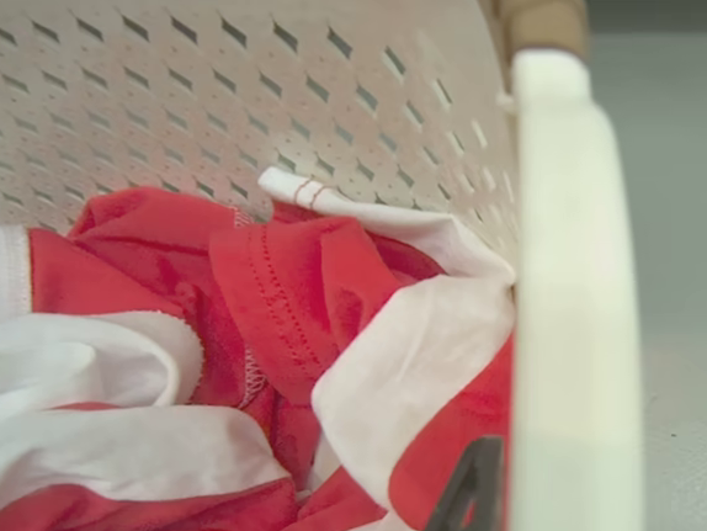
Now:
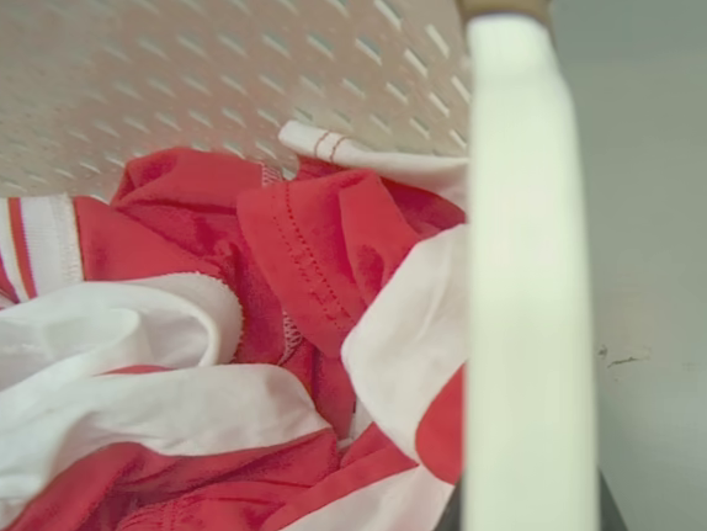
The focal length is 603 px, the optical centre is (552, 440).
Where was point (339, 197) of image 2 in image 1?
moved
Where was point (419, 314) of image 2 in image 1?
moved
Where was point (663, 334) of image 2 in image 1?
out of view
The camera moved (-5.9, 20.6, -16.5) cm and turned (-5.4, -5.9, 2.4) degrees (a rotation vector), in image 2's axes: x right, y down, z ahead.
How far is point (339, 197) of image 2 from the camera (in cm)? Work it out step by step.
Match in image 1: it moved, so can't triangulate
Estimated depth ≈ 16.4 cm
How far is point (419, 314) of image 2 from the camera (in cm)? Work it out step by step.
Match in image 1: it moved, so can't triangulate
Estimated depth ≈ 14.6 cm
